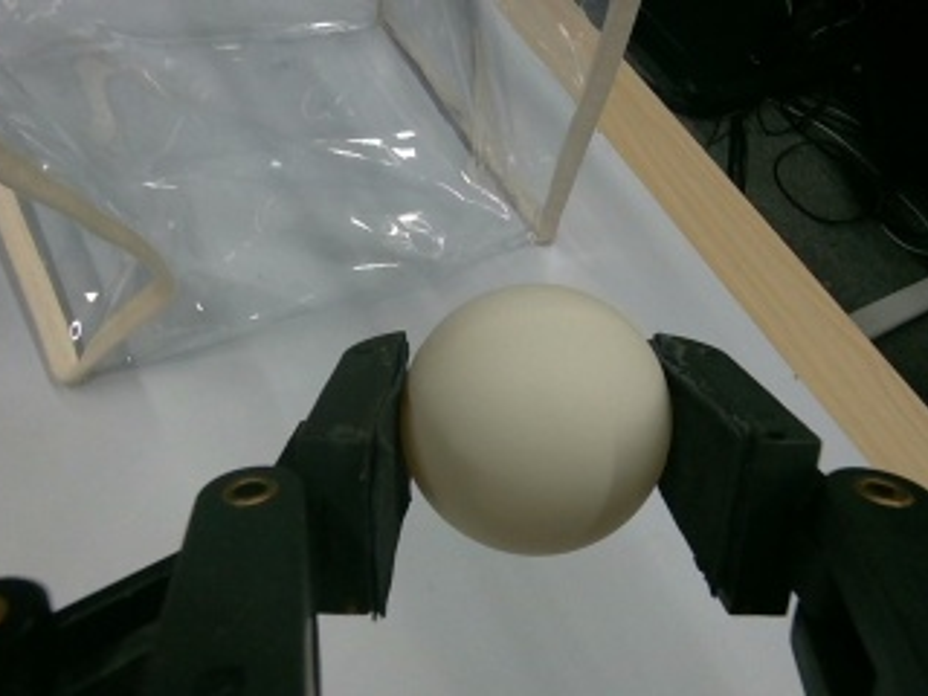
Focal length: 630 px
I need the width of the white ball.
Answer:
For the white ball, the width is 3.7 centimetres.
